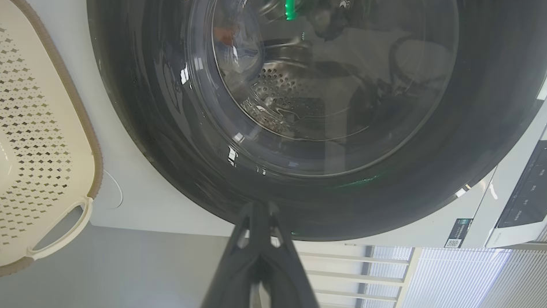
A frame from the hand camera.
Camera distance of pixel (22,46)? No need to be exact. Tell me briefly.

It's about 13 inches away.

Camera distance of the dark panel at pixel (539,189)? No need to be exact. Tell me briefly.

It's about 15 inches away.

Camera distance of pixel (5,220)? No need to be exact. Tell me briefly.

It's about 14 inches away.

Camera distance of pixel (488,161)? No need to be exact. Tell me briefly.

It's about 12 inches away.

